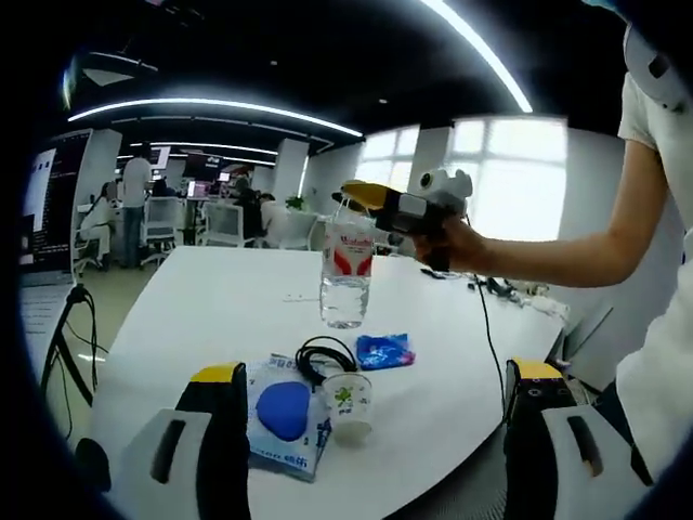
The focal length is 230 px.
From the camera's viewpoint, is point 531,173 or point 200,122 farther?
point 200,122

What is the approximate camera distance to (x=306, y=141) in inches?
209.95

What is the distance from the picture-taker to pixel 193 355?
301 mm

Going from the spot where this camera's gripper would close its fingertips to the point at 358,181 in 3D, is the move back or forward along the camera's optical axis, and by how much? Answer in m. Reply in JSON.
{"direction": "forward", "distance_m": 0.124}

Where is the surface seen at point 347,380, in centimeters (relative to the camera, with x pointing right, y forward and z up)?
(-3.1, 29.2, -15.7)

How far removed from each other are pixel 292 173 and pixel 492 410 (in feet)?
20.55

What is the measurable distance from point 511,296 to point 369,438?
1.20m

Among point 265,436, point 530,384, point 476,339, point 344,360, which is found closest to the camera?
point 530,384

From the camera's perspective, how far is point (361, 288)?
0.26 m

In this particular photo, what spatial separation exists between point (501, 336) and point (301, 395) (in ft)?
2.15

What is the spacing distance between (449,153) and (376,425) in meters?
3.38

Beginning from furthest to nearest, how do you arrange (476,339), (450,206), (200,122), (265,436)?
(200,122), (476,339), (450,206), (265,436)

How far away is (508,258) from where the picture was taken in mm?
295

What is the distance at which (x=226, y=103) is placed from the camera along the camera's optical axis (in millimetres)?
2587

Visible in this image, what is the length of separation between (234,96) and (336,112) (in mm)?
1999

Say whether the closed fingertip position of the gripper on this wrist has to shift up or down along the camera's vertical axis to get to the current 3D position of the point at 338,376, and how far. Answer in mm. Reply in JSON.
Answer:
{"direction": "down", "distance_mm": 105}

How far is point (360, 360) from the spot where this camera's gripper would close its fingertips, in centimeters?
32.6

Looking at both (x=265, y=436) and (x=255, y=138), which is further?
(x=255, y=138)

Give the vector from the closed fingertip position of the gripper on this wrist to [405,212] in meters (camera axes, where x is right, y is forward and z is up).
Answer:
(0.044, 0.134, 0.114)

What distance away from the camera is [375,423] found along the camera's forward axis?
0.29 meters

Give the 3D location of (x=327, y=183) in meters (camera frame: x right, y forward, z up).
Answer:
(-1.086, 5.587, 2.176)

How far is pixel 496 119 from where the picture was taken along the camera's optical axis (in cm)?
225.0

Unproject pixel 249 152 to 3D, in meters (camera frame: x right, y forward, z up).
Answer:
(-3.277, 5.055, 3.155)

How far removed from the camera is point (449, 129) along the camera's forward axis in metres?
2.80

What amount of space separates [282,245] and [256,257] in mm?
1331

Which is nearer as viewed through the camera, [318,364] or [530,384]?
[530,384]

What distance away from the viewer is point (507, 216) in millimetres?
2280
